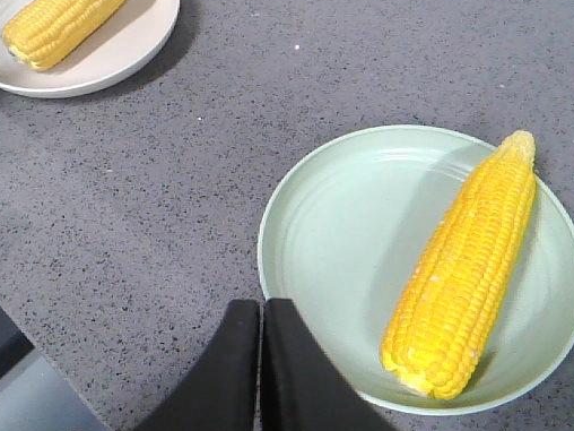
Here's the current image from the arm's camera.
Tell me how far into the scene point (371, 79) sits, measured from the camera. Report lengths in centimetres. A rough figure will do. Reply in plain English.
Point (371, 79) has a depth from the camera of 46 cm.
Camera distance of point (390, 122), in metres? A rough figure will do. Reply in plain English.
Point (390, 122) lies at roughly 0.43 m from the camera.
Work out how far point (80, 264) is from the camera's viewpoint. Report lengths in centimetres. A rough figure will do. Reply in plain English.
Seen from the camera, point (80, 264) lies at a depth of 38 cm.
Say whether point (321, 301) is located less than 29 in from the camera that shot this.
Yes
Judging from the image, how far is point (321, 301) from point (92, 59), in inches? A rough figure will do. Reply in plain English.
The distance separating point (321, 301) and point (92, 59) is roughly 12 in.
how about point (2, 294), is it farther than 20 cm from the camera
Yes
